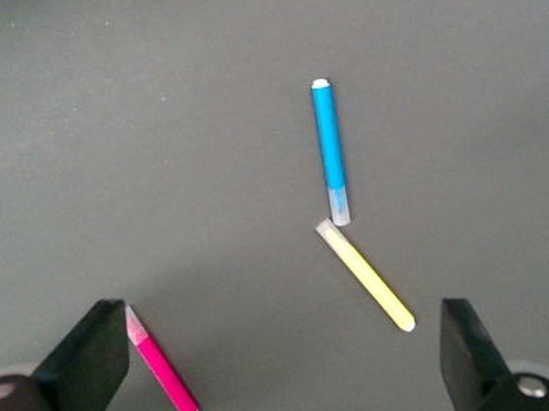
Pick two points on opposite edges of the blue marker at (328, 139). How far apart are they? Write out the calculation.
Real span ≈ 13.4 cm
Opposite edges: (319, 79), (342, 224)
Span in the image = √((342 − 319)² + (224 − 79)²) = 147 px
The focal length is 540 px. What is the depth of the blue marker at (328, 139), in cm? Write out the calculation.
Depth = focal length × real span / span in the image = 540 × 13.4 / 147 = 49.2 cm
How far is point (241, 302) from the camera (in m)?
0.514
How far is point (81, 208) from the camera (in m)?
0.505
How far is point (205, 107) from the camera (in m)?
0.484
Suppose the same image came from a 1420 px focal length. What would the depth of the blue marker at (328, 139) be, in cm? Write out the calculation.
Depth = focal length × real span / span in the image = 1420 × 13.4 / 147 = 129.4 cm
